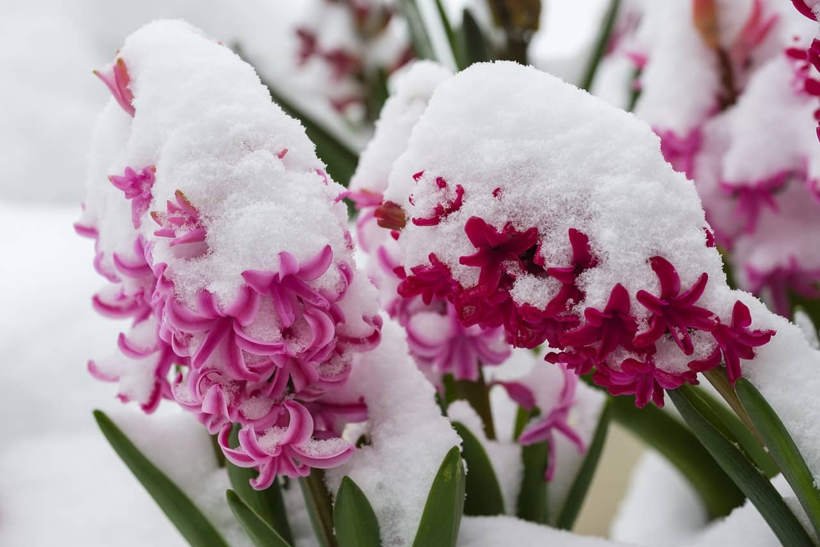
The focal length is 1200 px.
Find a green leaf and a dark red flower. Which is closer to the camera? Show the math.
Green leaf: at (738, 465), depth ≈ 38.2 cm
Dark red flower: at (641, 380), depth ≈ 34.6 cm
Comparison: 34.6 < 38.2
Closer: dark red flower
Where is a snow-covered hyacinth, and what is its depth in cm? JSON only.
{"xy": [224, 254], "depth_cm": 34.8}
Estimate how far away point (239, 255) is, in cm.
34.6
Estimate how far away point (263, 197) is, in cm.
35.4
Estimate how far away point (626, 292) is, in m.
0.33
